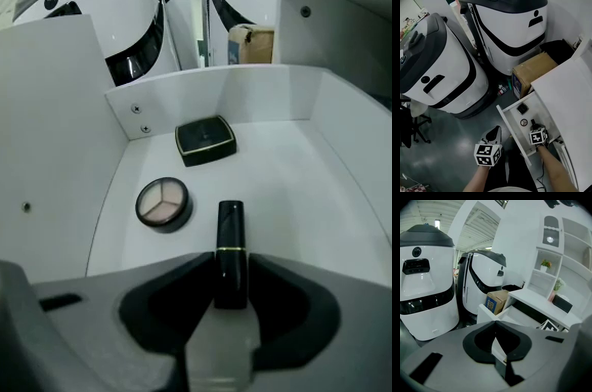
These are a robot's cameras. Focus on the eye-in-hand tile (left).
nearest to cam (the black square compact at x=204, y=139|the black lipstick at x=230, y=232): The black lipstick
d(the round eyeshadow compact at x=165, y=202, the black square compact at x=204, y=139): 8 cm
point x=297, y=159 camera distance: 14 cm
